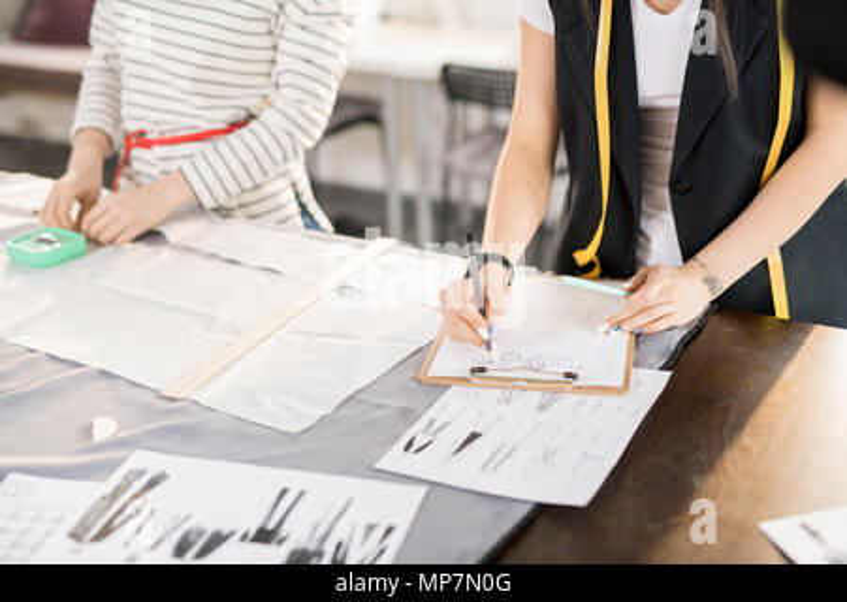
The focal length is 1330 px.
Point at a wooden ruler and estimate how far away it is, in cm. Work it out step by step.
Pixel: (271, 324)
Opposite edges: (168, 397), (394, 239)
Apparent size = √((394 − 168)² + (397 − 239)²) = 276 px
Real size ≈ 29.0 cm
Depth = focal length × real size / apparent size = 1330 × 29.0 / 276 = 139.7 cm
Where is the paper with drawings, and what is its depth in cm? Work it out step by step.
Pixel: (234, 516)
Opposite edges: (42, 546), (415, 512)
Apparent size = √((415 − 42)² + (546 − 512)²) = 375 px
Real size ≈ 32.8 cm
Depth = focal length × real size / apparent size = 1330 × 32.8 / 375 = 116.3 cm
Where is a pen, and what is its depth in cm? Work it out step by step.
Pixel: (479, 294)
Opposite edges: (469, 232), (490, 362)
Apparent size = √((490 − 469)² + (362 − 232)²) = 132 px
Real size ≈ 14.1 cm
Depth = focal length × real size / apparent size = 1330 × 14.1 / 132 = 142.1 cm
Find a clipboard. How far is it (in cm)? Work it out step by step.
Pixel: (543, 375)
Opposite edges: (418, 377), (635, 339)
Apparent size = √((635 − 418)² + (377 − 339)²) = 220 px
Real size ≈ 22.0 cm
Depth = focal length × real size / apparent size = 1330 × 22.0 / 220 = 133.0 cm
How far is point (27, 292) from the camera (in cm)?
155.7
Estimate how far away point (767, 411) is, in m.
1.277
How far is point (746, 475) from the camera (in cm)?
118.9
